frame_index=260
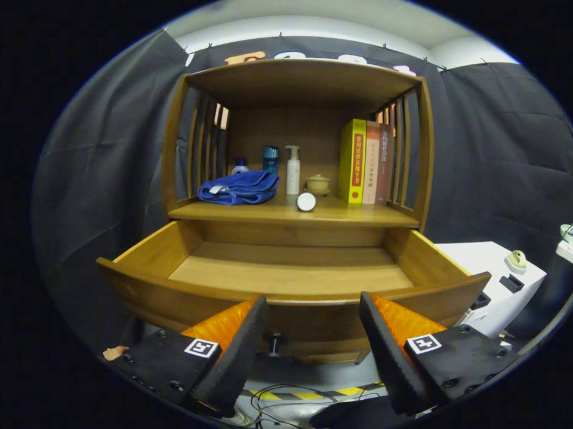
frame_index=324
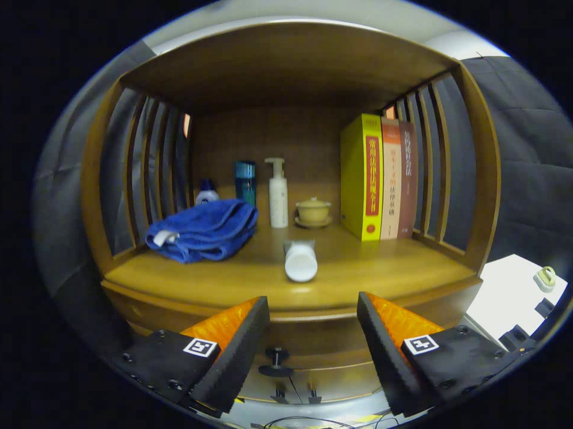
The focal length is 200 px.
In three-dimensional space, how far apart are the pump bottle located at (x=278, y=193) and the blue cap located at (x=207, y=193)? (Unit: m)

0.183 m

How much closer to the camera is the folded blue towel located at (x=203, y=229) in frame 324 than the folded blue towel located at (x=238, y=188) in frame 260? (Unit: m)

0.177 m

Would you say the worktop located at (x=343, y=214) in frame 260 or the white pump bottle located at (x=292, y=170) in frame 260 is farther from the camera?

The white pump bottle

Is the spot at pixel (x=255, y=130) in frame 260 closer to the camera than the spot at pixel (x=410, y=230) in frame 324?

Nope

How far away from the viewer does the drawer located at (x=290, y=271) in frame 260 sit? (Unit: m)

0.388 m

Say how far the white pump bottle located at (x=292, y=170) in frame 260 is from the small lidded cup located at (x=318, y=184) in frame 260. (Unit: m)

0.103 m

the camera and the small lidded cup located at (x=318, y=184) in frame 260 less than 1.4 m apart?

Yep

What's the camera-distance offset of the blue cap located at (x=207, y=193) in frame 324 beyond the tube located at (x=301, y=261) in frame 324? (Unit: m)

0.255 m

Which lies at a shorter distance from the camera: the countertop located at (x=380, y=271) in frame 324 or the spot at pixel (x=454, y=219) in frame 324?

The countertop located at (x=380, y=271) in frame 324

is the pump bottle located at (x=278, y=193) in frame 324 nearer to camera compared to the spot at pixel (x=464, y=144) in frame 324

Yep

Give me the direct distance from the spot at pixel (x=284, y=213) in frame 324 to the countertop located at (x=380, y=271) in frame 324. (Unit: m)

0.293 m

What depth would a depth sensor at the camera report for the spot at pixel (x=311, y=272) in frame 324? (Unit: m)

0.204 m

